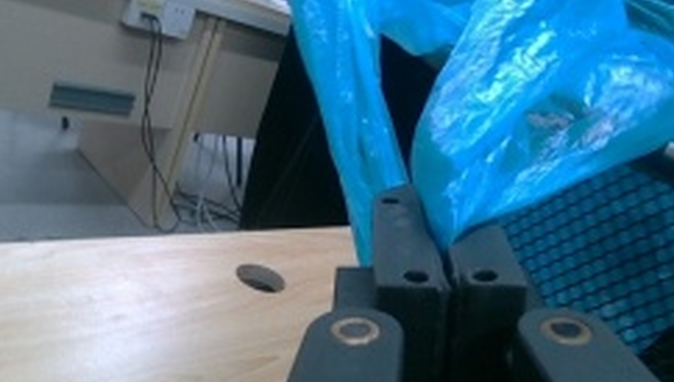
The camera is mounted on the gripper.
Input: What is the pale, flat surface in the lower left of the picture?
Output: A wooden tabletop
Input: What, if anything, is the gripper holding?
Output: A blue plastic bag
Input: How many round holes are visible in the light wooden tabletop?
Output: One
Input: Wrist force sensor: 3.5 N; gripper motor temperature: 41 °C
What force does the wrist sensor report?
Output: 3.5 N
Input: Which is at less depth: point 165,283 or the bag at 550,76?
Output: That's the bag at 550,76.
